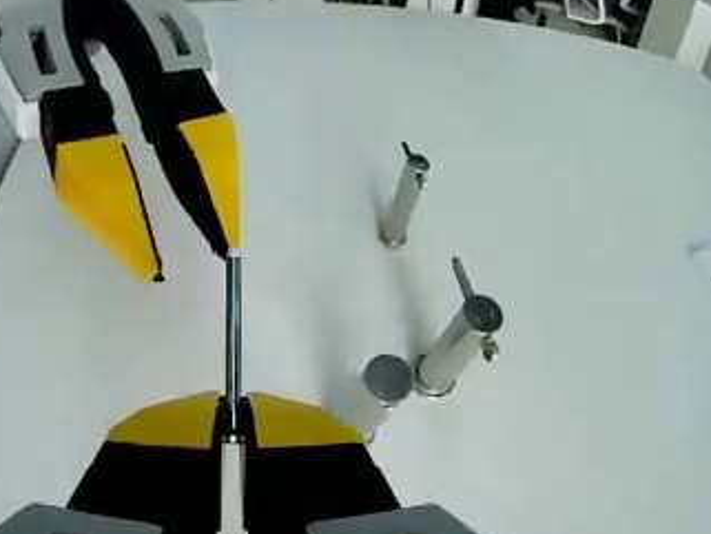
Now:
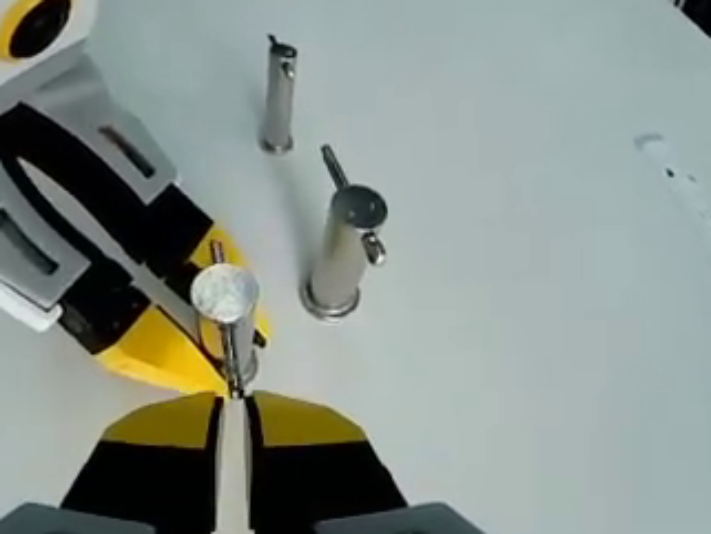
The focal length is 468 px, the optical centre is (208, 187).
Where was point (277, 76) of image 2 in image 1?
[409, 183]
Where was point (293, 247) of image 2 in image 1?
[404, 333]
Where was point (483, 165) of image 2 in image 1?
[560, 270]
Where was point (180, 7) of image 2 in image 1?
[298, 87]
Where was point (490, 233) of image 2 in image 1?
[561, 333]
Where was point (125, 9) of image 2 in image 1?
[245, 81]
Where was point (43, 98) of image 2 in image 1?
moved
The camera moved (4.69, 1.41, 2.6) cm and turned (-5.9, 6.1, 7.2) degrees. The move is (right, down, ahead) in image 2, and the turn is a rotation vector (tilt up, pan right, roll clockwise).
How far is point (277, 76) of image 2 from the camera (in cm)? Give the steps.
In image 1: (409, 183)
Lens distortion: too large to triangulate
Depth by eye ≈ 22.0 cm
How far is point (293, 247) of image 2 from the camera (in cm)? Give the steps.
In image 1: (404, 333)
Lens distortion: too large to triangulate
Depth by eye ≈ 21.8 cm
